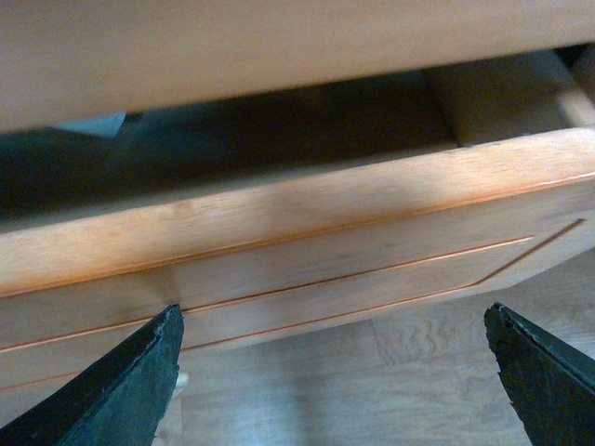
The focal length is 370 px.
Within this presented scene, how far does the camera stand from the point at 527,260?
140 mm

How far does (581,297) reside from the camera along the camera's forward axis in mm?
473

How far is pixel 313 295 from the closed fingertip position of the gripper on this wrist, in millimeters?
18

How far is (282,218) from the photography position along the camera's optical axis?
0.239 ft

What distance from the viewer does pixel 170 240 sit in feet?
0.241

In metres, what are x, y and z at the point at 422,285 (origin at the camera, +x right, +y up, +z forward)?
(0.048, -0.022, 0.142)

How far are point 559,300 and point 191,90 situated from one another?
1.797 ft

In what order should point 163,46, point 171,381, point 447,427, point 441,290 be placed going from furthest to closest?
1. point 447,427
2. point 441,290
3. point 171,381
4. point 163,46

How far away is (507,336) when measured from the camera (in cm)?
8.9

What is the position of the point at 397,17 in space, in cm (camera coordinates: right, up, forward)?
(1.9, 4.1, 7.1)

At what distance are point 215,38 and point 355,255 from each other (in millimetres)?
55

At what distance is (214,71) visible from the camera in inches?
2.85

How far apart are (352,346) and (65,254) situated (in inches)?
16.42

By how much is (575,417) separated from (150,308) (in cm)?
9.8

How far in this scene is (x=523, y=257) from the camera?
0.134m

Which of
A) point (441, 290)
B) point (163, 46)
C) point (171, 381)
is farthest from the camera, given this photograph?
point (441, 290)

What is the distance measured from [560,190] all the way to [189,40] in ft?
0.274

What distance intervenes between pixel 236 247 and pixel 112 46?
1.63 inches

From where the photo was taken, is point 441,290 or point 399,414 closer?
point 441,290

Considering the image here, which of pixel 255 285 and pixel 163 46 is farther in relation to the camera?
pixel 255 285

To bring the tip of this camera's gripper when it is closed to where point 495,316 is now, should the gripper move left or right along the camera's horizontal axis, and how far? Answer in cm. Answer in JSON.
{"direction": "right", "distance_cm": 4.2}

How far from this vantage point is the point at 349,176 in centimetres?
7.5

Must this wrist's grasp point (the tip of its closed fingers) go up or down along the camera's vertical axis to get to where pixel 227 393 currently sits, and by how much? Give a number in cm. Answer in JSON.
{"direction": "down", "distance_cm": 17.1}

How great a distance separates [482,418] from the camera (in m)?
0.417

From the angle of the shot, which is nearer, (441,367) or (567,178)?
(567,178)

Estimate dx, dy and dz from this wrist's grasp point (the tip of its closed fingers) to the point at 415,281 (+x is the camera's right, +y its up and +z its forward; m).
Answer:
(0.034, 0.003, 0.031)

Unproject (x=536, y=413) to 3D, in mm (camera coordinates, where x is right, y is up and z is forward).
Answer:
(52, -41, 80)
